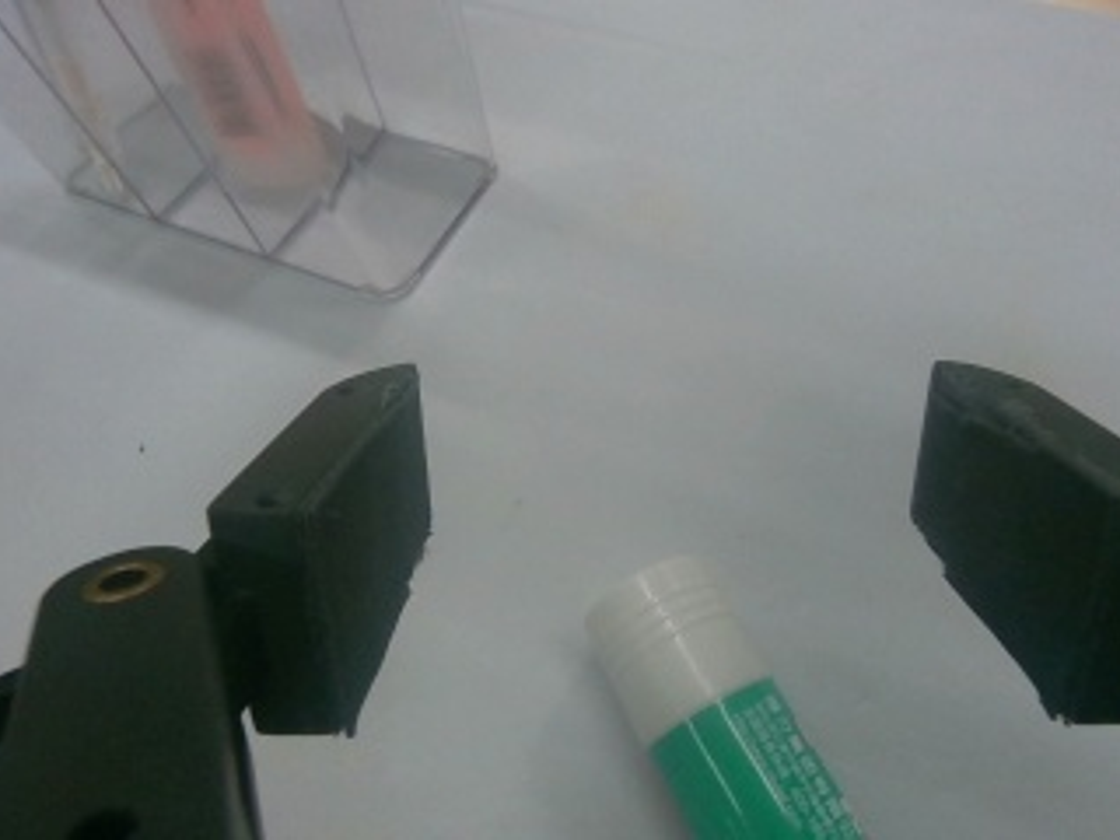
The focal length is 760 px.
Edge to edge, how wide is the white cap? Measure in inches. 1.0 inches.
